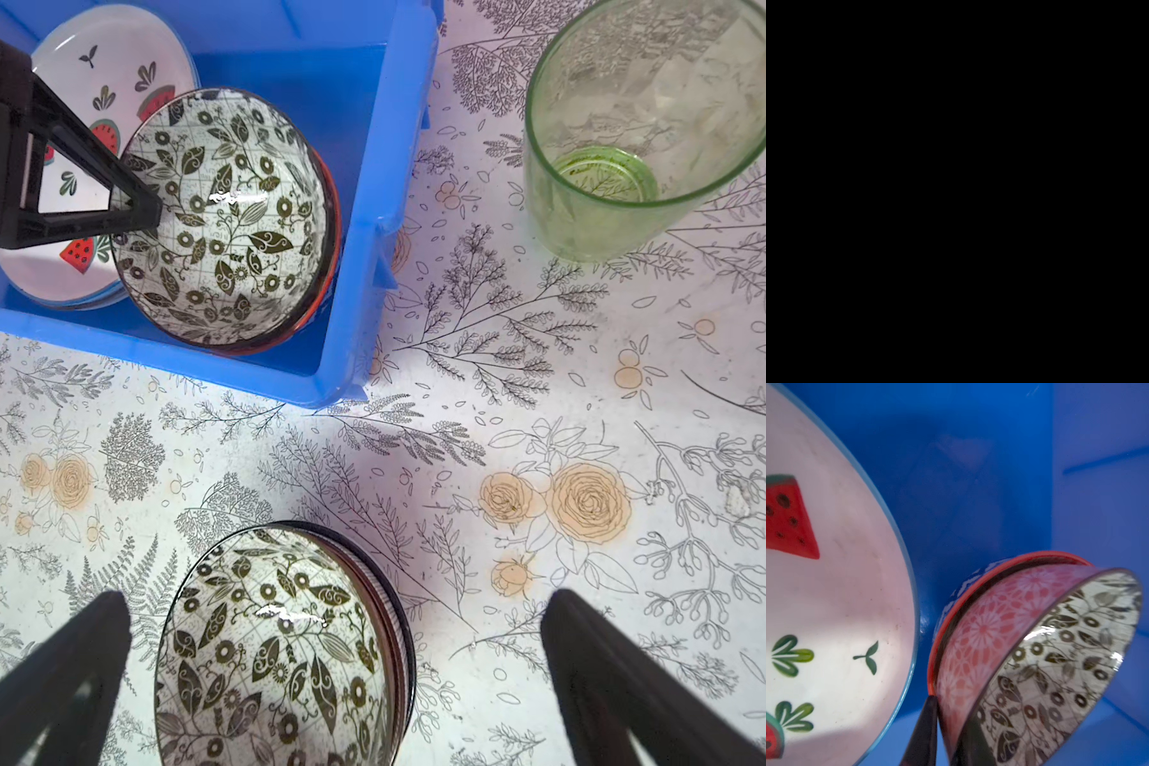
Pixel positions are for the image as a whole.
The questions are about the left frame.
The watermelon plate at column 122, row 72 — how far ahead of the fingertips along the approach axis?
Estimated 31 cm.
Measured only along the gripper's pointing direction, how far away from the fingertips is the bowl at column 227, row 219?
Around 20 cm forward.
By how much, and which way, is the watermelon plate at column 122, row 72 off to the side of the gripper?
Should be 15 cm left.
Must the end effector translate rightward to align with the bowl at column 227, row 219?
No.
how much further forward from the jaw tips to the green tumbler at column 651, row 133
It's 19 cm.
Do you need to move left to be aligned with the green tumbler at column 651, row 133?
No.
